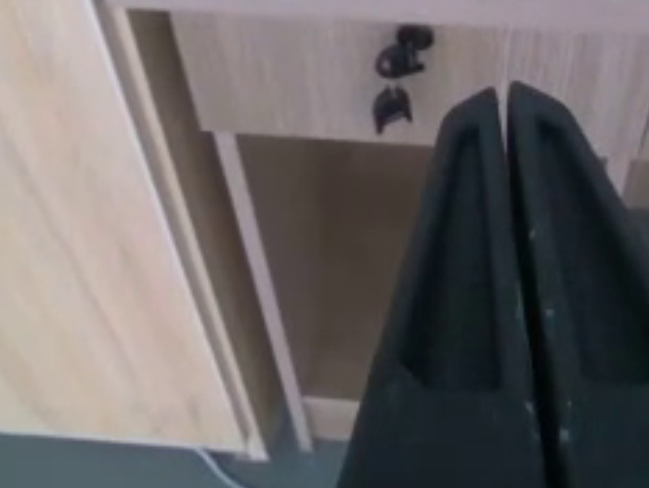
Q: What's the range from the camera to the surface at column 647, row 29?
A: roughly 487 mm
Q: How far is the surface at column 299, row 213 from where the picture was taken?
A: roughly 854 mm
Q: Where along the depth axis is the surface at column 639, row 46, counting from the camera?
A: roughly 516 mm
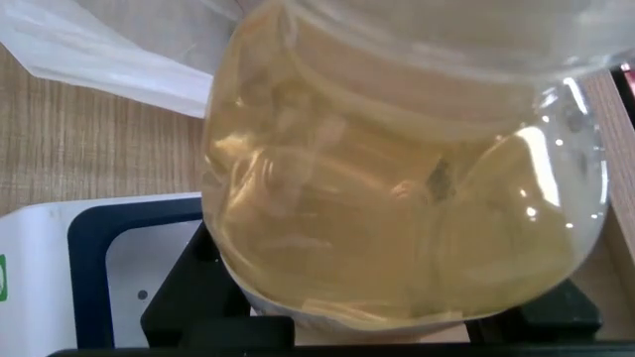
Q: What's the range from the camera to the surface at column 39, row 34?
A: roughly 138 mm
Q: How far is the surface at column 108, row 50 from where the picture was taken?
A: roughly 158 mm
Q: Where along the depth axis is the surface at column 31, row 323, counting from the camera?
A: roughly 128 mm
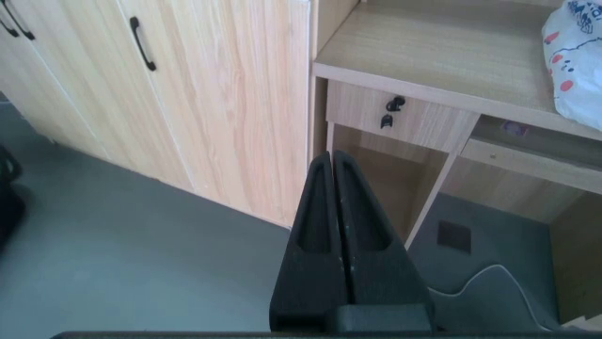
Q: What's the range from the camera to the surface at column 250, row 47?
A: roughly 611 mm
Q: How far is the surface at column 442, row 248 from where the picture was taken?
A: roughly 1131 mm
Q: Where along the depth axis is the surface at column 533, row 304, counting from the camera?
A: roughly 1024 mm
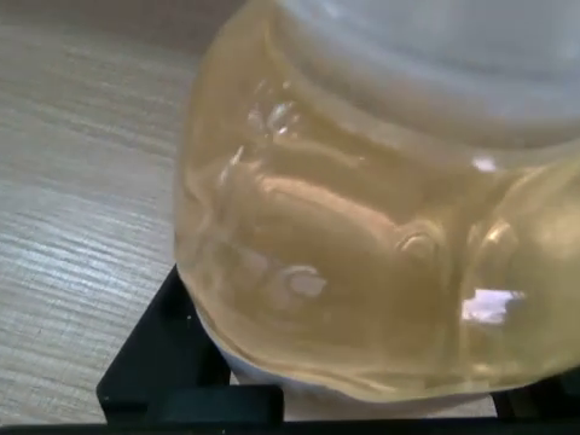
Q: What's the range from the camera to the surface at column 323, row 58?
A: roughly 244 mm
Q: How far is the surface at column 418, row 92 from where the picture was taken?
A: roughly 246 mm
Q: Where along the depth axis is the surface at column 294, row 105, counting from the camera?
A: roughly 231 mm
